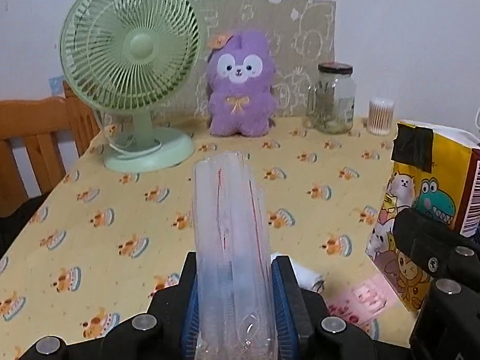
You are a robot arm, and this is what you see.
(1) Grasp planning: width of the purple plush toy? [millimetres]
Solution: 128
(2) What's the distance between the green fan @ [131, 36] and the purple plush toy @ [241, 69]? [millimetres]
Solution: 273
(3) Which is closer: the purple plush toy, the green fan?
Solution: green fan
